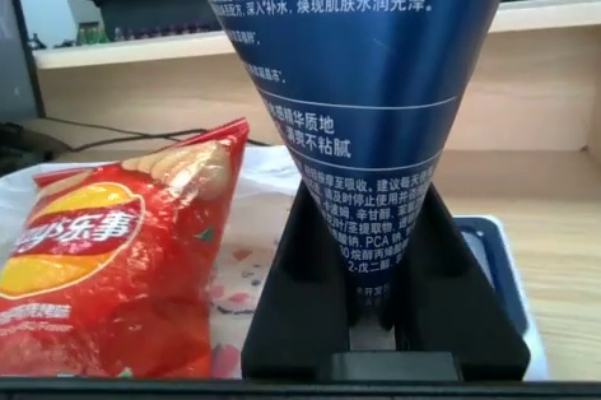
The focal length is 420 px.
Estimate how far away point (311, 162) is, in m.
0.072
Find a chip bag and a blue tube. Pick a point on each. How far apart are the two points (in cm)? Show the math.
Chip bag: pixel (98, 312), depth ≈ 19.4 cm
Blue tube: pixel (355, 18), depth ≈ 5.3 cm
Difference across the image ≈ 13.8 cm
Depth difference = 19.4 − 5.3 = 14.1 cm
Straight-line distance = √(difference across the image² + depth difference²) = √(13.8² + 14.1²) = 19.7 cm
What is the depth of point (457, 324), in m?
0.072
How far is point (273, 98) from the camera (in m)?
0.069
